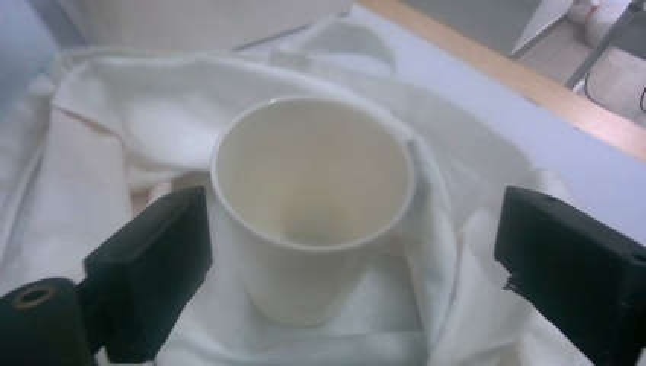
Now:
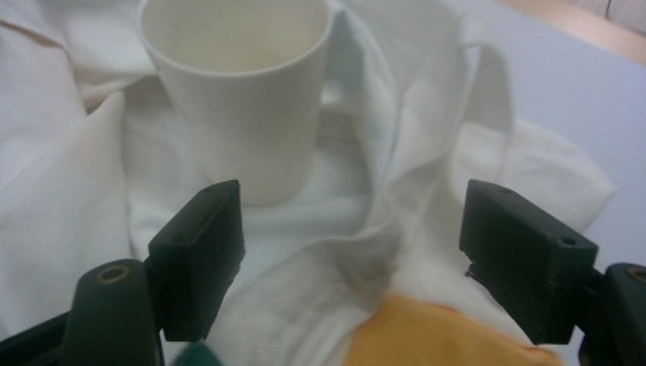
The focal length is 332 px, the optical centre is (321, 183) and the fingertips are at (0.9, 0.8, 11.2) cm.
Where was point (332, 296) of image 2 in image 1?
out of view
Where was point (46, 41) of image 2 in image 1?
[104, 130]
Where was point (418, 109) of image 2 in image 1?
[479, 251]
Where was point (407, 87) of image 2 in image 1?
[467, 218]
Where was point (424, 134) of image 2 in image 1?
[485, 282]
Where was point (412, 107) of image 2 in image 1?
[473, 248]
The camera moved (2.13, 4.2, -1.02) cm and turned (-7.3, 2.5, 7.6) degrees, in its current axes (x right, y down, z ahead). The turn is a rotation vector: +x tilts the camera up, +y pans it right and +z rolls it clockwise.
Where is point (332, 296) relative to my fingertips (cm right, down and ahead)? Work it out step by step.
In image 1: out of view, so can't triangulate
Depth by eye ≈ 16.1 cm
Right of the camera = (x - centre x) · depth / focal length = (332 - 321) · 16.1 / 332 = 0.5 cm
Down from the camera = (y - centre y) · depth / focal length = (296 - 183) · 16.1 / 332 = 5.5 cm
From the fingertips = (right, down, depth) - fingertips = (0.5, 5.5, 16.1) - (0.9, 0.8, 11.2) = (-0.4, 4.7, 4.9) cm
Between the fingers? no
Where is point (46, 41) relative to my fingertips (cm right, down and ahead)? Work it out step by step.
In image 1: (104, 130)
Lens distortion: small
Without the rotation = (104, 130) rotated by (7.3, -2.5, -7.6) degrees = (69, 115)
Shift in y = 115 - 41 = 74 px
Pixels from centre = 115 - 183 = -68 px
Depth = (focal length · move down - pixels from centre · move ahead) / shift = (332 · 4.2 - (-68) · (-1.02)) / 74 = (1394.4 - 69.36) / 74 = 1325.04 / 74 = 17.9 cm
Right of the camera ≈ -15.0 cm
Down from the camera ≈ -7.7 cm
From the fingertips = (right, down, depth) - fingertips = (-15.0, -7.7, 17.9) - (0.9, 0.8, 11.2) = (-15.9, -8.5, 6.7) cm
Between the fingers? no
